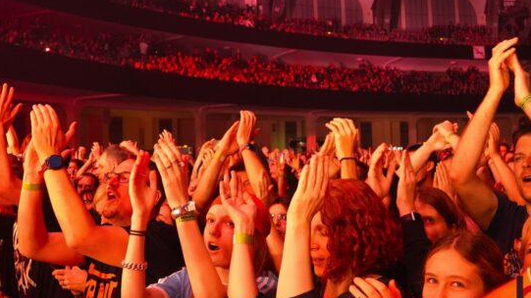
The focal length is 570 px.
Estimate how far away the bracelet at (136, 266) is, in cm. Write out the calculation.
Edge pixels: (121, 264), (148, 266)
True size ≈ 6.8 cm
Apparent size = √((148 - 121)² + (266 - 264)²) = 27 px
Depth = focal length × true size / apparent size = 570 × 6.8 / 27 = 143.6 cm
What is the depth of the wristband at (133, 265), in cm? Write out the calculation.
Edge pixels: (121, 264), (148, 266)
True size ≈ 6.8 cm
Apparent size = √((148 - 121)² + (266 - 264)²) = 27 px
Depth = focal length × true size / apparent size = 570 × 6.8 / 27 = 143.6 cm
